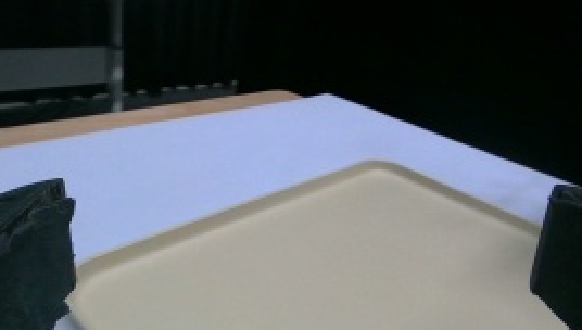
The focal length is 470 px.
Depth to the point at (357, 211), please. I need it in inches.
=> 17.1 inches
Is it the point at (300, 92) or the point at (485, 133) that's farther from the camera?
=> The point at (300, 92)
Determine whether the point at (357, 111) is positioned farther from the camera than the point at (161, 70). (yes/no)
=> No
